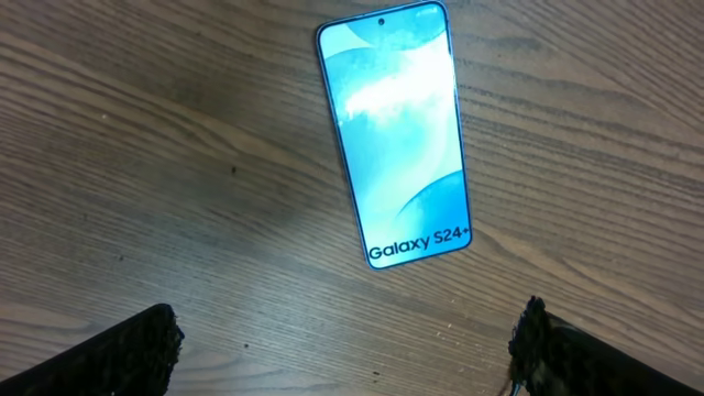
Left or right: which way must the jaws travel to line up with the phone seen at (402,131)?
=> Right
